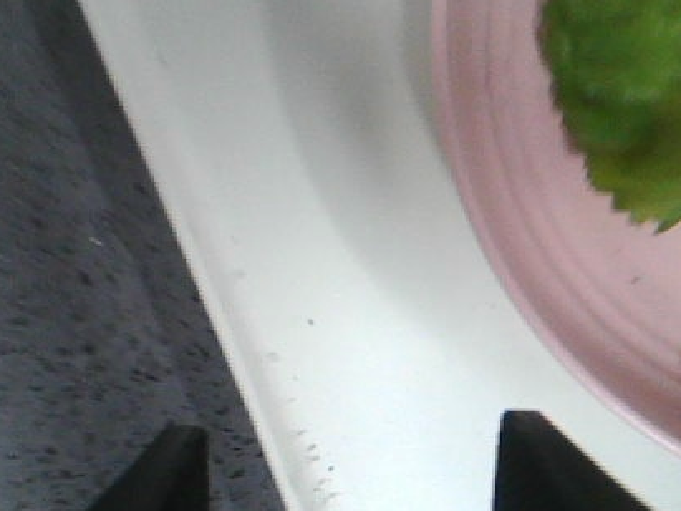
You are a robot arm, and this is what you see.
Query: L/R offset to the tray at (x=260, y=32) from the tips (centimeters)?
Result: 2.1 centimeters to the left.
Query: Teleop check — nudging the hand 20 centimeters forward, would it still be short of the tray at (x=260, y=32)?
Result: No.
